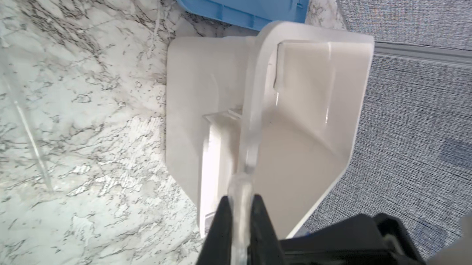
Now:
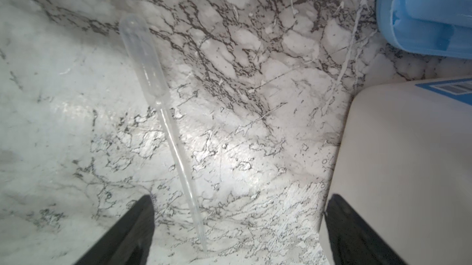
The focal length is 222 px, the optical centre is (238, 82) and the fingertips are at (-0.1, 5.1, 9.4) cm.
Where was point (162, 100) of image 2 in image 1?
out of view
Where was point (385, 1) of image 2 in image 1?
out of view
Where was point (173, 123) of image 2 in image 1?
[0, 51]
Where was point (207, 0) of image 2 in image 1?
out of view
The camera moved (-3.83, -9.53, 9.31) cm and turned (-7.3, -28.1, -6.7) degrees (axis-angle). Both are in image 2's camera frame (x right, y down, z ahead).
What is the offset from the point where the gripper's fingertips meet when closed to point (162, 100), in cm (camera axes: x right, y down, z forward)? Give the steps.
In image 1: out of view, so can't triangulate
Estimated depth ~ 14.5 cm
Right of the camera = (x - centre x) * depth / focal length = (162 - 238) * 14.5 / 222 = -5.0 cm
Down from the camera = (y - centre y) * depth / focal length = (100 - 82) * 14.5 / 222 = 1.2 cm
From the fingertips = (right, down, depth) - fingertips = (-5.0, 1.2, 14.5) - (-0.1, 5.1, 9.4) = (-4.9, -3.9, 5.1) cm
Between the fingers? no
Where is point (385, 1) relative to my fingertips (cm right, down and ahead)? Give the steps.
In image 1: out of view, so can't triangulate
Estimated depth ~ 15.3 cm
Right of the camera ~ 10.2 cm
Down from the camera ~ -5.3 cm
From the fingertips = (right, down, depth) - fingertips = (10.2, -5.3, 15.3) - (-0.1, 5.1, 9.4) = (10.3, -10.4, 5.9) cm
Between the fingers? no
